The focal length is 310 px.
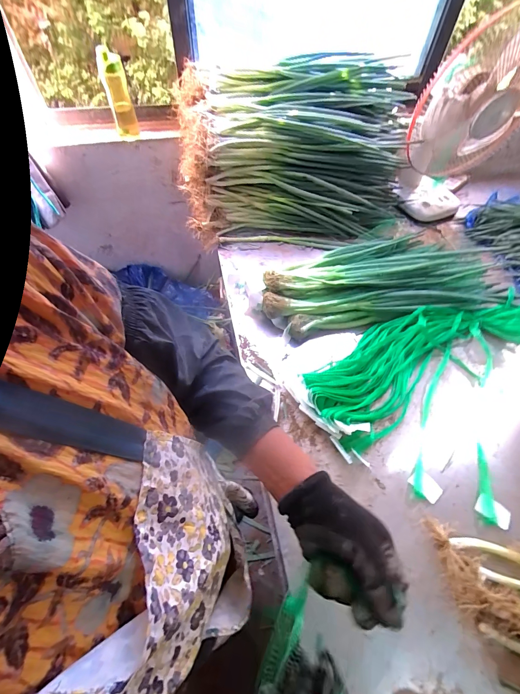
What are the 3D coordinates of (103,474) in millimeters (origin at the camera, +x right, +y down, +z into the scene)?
(-112, 91, 223)

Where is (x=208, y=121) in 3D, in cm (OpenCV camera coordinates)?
(-14.5, -63.7, 88.3)

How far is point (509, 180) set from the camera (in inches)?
50.20

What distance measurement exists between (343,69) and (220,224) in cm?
55.2

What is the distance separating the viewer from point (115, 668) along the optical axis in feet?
0.65

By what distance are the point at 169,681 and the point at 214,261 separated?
1.30m

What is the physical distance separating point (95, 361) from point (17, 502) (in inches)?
3.81

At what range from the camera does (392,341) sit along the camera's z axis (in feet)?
2.62

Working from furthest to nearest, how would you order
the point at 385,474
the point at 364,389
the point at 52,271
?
1. the point at 364,389
2. the point at 385,474
3. the point at 52,271

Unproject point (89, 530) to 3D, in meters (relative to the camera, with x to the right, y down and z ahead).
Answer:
(-0.117, 0.126, 0.214)

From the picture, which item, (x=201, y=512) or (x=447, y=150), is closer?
(x=201, y=512)

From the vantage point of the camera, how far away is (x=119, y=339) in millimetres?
266

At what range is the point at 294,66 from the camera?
0.90 m

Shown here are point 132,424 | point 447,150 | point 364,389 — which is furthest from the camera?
point 447,150

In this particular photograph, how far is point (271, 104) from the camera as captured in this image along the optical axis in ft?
2.95

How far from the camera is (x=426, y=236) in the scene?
103.5 cm

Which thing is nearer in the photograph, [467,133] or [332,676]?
[332,676]

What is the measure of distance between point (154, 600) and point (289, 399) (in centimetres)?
54.7

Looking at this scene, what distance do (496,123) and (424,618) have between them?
1.20m

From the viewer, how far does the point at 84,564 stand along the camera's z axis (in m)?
0.20

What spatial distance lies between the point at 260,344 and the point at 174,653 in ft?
2.06

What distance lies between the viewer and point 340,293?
85.0cm

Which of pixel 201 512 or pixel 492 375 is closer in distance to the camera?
pixel 201 512
